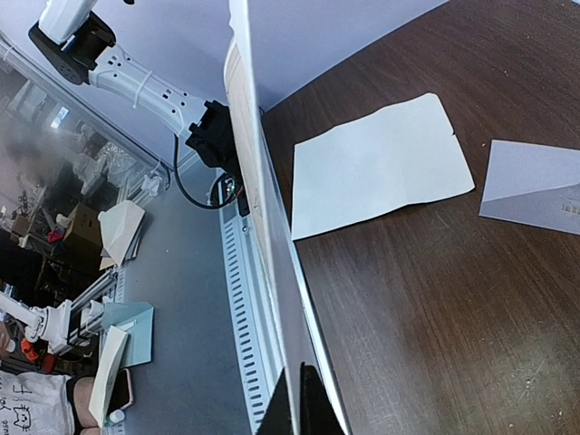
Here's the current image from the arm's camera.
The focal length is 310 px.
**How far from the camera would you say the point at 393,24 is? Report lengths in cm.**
It's 56.9 centimeters away.

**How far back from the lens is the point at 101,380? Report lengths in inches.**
The camera is 19.6 inches from the point at 101,380.

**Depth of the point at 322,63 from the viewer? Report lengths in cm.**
Its depth is about 61.7 centimeters.

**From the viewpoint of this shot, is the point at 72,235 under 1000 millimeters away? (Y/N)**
N.

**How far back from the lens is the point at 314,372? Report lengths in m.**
Its depth is about 0.083 meters.

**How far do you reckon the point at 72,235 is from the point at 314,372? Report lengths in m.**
The distance is about 2.924 meters.

